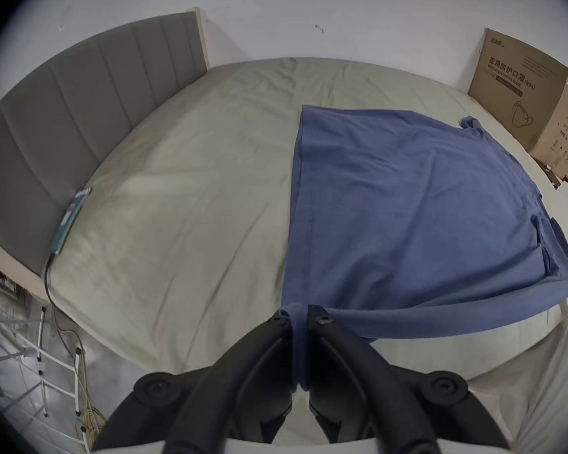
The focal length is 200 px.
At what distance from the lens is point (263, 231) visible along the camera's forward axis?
8.35 inches

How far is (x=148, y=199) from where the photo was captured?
0.850 feet

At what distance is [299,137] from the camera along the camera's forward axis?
12.01 inches

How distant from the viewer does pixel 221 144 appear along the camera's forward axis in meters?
0.318

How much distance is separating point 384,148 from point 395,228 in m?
0.154

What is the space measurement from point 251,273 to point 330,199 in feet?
0.406

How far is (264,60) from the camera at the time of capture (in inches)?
29.26

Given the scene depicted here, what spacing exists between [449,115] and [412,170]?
408 millimetres

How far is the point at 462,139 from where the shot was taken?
0.300m

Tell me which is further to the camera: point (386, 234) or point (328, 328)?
point (386, 234)

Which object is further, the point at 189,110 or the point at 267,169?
the point at 189,110

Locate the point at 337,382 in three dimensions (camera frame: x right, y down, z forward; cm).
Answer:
(1.9, 6.0, 6.0)

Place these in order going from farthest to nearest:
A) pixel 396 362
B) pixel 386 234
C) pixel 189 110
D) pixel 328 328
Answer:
1. pixel 189 110
2. pixel 386 234
3. pixel 396 362
4. pixel 328 328

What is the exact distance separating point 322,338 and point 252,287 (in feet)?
0.376

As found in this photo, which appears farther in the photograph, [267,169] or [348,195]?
[267,169]

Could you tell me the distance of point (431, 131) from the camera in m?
0.304

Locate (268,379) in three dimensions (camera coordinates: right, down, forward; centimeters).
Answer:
(-0.7, 6.0, 6.3)

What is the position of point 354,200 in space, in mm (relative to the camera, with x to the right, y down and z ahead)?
(84, -32, 226)

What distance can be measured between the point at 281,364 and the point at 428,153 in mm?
375

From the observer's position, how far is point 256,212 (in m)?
0.227

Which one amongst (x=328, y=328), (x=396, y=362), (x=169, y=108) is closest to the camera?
(x=328, y=328)

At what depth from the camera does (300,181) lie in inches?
9.77

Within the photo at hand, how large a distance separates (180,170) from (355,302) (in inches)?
12.00
